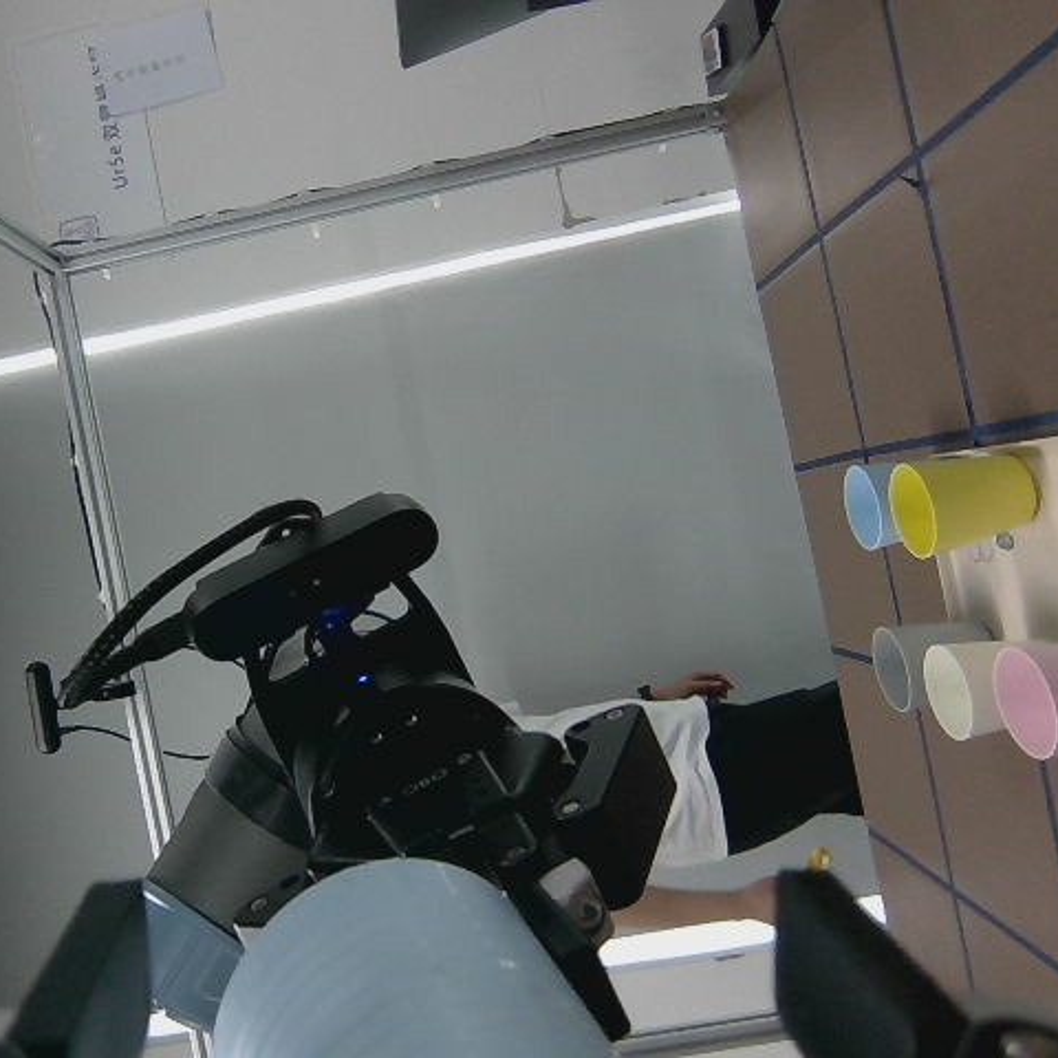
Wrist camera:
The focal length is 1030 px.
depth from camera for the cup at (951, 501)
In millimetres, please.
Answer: 774 mm
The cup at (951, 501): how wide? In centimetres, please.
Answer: 7 cm
